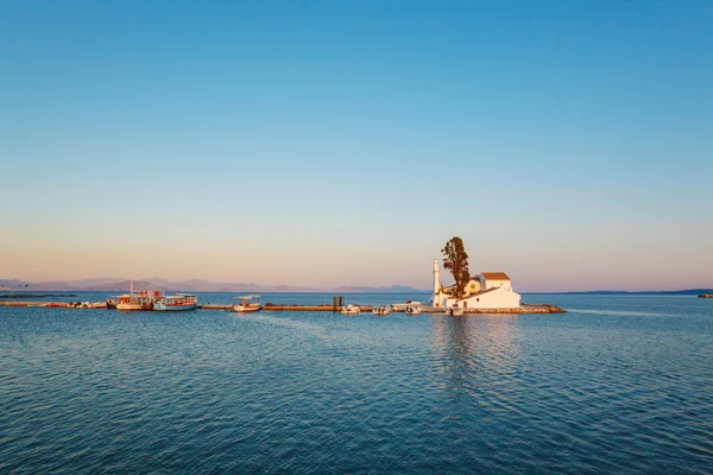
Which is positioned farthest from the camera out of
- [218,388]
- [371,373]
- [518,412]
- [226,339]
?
[226,339]

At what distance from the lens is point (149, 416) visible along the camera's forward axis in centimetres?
2828

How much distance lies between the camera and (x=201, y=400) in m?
31.9

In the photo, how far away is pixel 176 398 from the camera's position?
1277 inches

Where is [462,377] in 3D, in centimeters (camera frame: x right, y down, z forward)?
(1119, 1469, 4056)

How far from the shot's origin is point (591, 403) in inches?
1244

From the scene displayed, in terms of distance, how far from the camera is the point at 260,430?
25.8 m

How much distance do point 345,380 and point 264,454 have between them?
1699cm

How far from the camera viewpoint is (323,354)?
5281 centimetres

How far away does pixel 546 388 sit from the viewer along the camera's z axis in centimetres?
3591

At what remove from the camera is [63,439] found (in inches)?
950

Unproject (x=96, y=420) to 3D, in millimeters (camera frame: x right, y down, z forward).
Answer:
(-18338, 12967, 27234)

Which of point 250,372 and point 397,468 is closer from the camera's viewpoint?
point 397,468

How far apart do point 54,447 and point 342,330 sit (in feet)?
194

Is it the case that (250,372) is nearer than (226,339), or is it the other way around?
(250,372)

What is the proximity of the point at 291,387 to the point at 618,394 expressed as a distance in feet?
95.7

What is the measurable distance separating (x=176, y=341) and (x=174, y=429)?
4115 centimetres

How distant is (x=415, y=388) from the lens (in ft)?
118

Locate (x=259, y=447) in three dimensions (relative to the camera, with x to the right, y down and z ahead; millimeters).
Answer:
(-5851, 12671, 23297)

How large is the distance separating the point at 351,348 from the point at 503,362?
70.4ft

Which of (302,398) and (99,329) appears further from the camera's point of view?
(99,329)

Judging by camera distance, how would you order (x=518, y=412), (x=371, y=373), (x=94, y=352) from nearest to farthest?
(x=518, y=412)
(x=371, y=373)
(x=94, y=352)

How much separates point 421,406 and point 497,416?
5729mm
